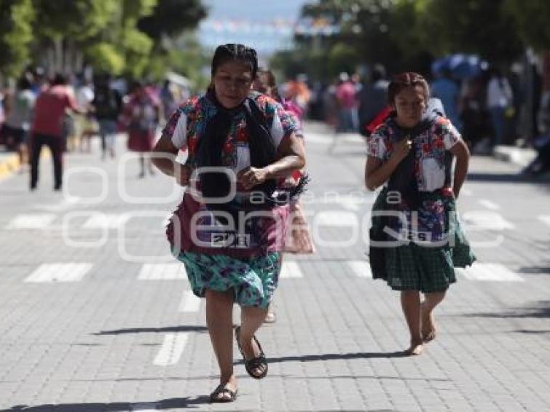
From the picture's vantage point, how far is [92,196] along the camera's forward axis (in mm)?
26069

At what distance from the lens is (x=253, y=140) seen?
865cm

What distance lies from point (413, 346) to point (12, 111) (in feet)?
86.5

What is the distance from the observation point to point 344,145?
47.5 m

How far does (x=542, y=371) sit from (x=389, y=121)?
1753mm

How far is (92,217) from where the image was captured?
22.1m

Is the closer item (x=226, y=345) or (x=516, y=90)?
(x=226, y=345)

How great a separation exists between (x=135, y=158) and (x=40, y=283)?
23872 millimetres

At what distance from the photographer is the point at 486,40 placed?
44301 millimetres

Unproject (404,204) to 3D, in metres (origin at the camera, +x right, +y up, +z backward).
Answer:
(0.74, 0.01, -10.56)

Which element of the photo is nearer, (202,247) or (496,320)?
(202,247)

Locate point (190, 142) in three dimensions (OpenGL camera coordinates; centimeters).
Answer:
(-40, 30, -872)

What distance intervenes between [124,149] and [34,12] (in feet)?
25.8

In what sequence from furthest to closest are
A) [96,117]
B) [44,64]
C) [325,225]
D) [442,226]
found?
[44,64], [96,117], [325,225], [442,226]

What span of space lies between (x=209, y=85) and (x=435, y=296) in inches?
98.5

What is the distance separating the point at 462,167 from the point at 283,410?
2639 mm

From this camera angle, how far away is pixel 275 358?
1036 centimetres

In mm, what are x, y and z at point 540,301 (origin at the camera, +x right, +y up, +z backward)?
(1954, -706, -13547)

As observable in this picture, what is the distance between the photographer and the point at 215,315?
874 cm

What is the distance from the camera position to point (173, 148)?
8.76 m

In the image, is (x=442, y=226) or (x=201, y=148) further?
(x=442, y=226)

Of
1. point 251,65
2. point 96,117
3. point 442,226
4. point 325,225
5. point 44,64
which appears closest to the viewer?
point 251,65

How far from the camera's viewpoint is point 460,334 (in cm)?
1152
